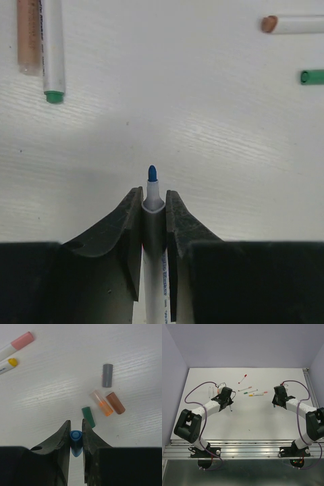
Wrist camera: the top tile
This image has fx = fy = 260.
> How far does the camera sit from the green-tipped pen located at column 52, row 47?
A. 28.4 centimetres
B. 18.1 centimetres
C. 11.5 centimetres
B
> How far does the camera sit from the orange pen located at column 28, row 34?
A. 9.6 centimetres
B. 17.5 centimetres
B
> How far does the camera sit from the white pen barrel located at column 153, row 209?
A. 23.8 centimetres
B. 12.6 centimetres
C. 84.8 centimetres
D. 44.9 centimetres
B
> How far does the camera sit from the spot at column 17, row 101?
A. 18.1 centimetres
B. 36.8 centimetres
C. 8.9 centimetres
A
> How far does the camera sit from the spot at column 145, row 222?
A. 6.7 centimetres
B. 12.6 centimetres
B
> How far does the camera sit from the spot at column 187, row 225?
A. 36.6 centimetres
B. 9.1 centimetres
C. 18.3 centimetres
B
